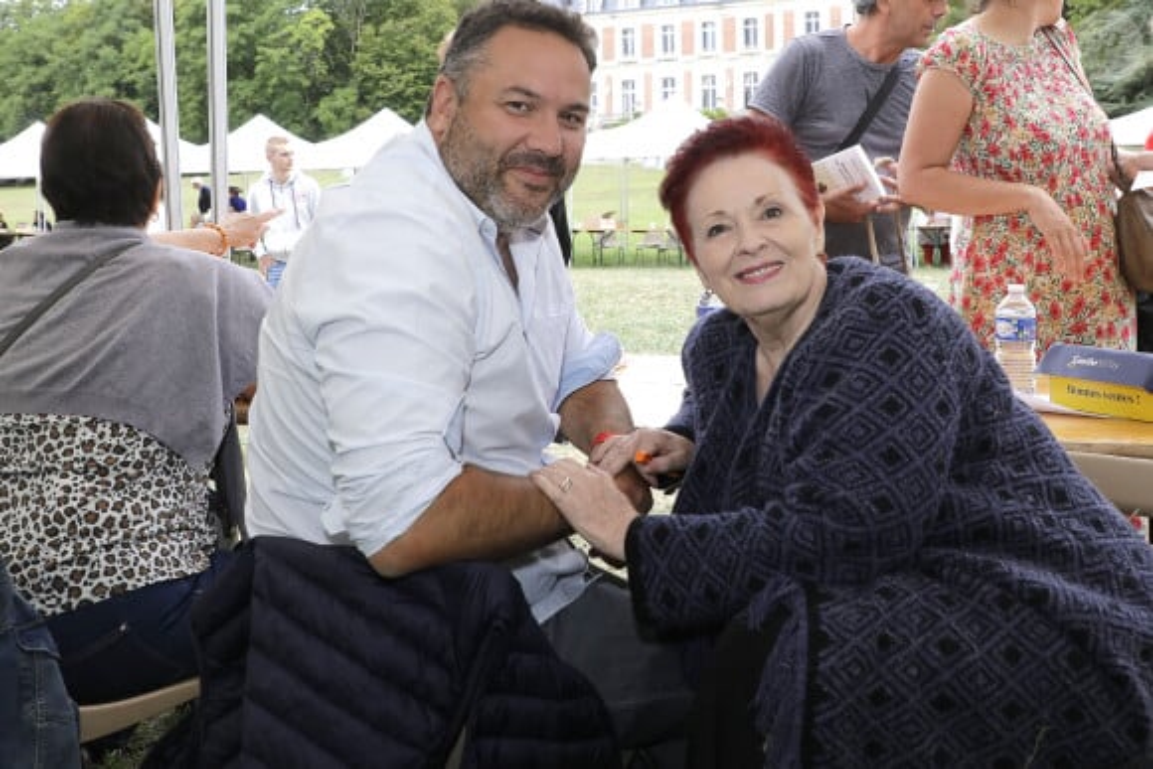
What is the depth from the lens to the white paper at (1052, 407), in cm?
250.0
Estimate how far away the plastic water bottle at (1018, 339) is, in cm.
276.8
